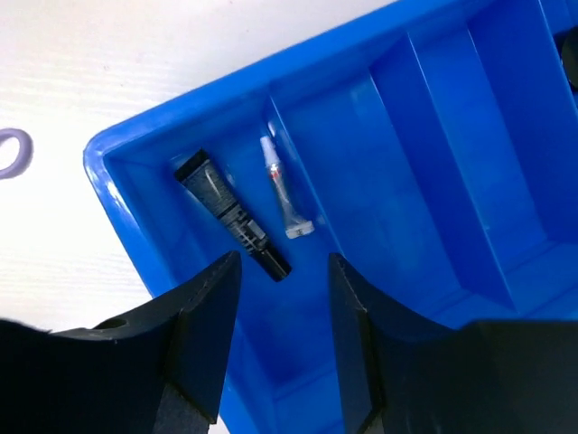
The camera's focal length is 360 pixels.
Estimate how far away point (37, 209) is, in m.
0.22
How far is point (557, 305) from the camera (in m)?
0.21
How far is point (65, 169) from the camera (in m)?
0.23
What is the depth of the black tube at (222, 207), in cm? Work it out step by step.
True span: about 9.9 cm
Opposite edges: (187, 160), (277, 280)
Apparent span = sqrt((277 - 187)^2 + (280 - 160)^2) = 150 px
Depth = focal length * true span / apparent span = 360 * 9.9 / 150 = 23.8 cm
